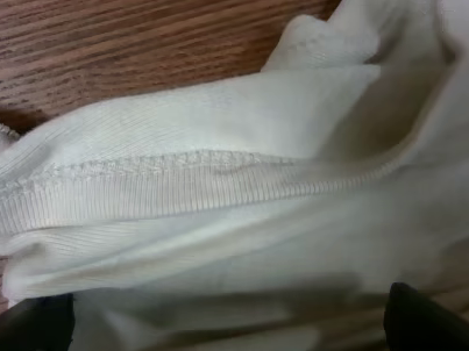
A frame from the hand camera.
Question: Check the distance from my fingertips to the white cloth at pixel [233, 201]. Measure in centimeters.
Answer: 2.5

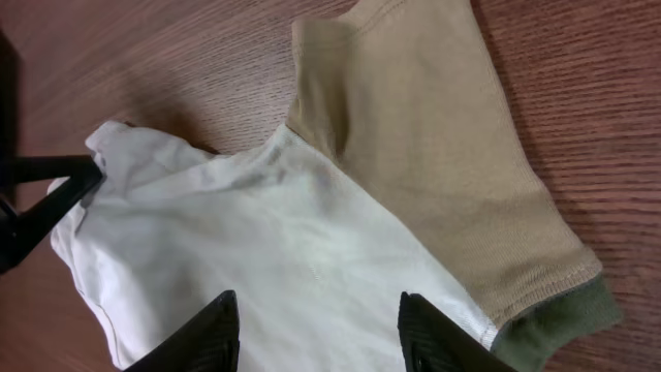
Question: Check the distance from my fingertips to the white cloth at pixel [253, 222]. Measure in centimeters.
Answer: 10.2

